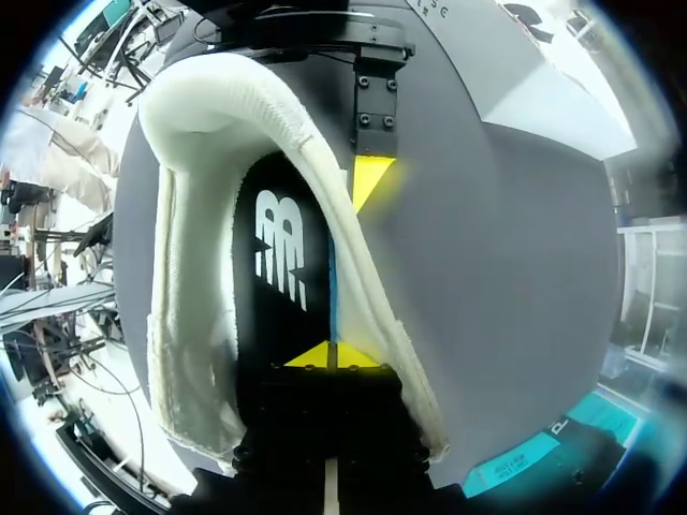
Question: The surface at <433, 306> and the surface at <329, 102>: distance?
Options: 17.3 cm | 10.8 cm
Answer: 17.3 cm

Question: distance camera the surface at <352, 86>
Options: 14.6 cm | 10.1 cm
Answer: 14.6 cm

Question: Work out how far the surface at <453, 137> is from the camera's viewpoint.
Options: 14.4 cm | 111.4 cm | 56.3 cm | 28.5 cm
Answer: 14.4 cm

